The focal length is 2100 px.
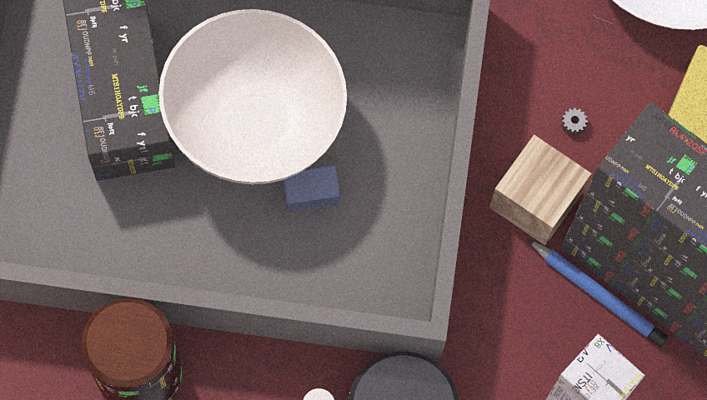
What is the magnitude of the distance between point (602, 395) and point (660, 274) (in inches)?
5.83

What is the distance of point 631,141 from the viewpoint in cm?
146.1

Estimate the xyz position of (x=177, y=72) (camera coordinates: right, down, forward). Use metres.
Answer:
(-0.138, -0.099, 1.636)

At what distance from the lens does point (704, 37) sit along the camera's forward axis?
172.0 centimetres

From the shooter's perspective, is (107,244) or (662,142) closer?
(662,142)

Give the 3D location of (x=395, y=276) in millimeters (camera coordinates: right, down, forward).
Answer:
(33, 60, 1656)

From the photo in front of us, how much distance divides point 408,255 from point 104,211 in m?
0.244

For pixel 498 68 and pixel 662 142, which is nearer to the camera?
pixel 662 142

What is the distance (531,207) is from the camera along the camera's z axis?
162.1 centimetres

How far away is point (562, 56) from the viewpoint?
1.713 meters

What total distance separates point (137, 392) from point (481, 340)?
11.16 inches

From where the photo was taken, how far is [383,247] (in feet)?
5.454

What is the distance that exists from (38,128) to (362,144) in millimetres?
260

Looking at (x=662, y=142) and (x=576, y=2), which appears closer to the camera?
(x=662, y=142)

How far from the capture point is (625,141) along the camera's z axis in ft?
4.794

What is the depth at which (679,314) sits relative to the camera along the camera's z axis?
1601mm

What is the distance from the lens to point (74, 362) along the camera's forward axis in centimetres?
163.5
